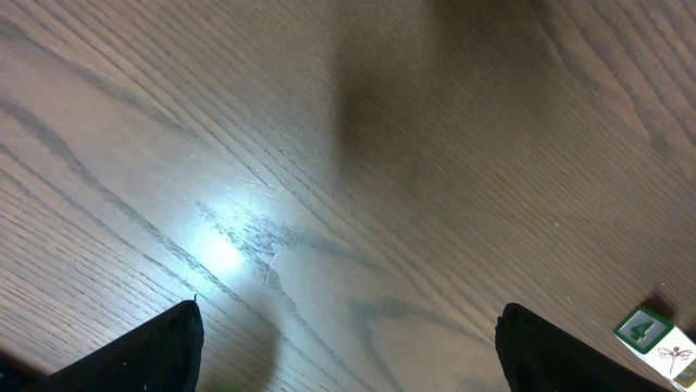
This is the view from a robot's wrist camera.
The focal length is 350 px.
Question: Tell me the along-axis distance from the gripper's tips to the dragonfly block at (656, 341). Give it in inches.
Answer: 4 in.

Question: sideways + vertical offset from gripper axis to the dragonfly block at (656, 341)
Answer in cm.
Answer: Right by 21 cm and down by 12 cm.

